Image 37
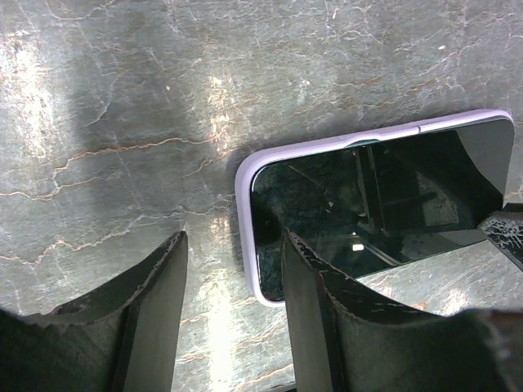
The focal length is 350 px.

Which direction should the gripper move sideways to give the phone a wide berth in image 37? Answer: left
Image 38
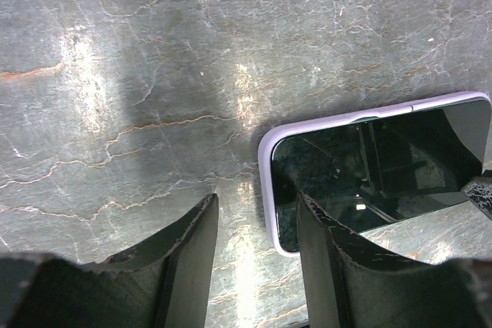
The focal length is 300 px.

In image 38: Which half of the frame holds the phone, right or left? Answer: right
